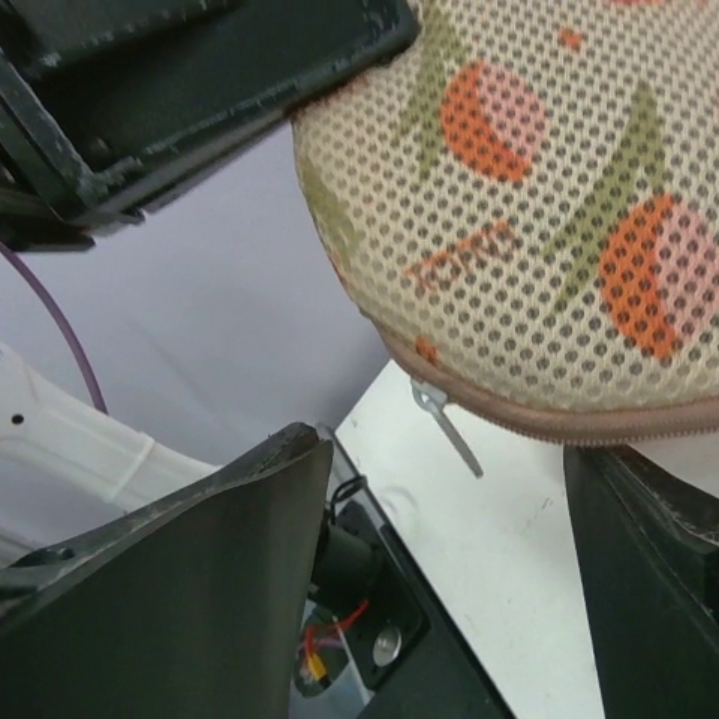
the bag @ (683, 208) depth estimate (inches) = 4.7
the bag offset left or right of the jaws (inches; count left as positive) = -1.8
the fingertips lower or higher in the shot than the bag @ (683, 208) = lower
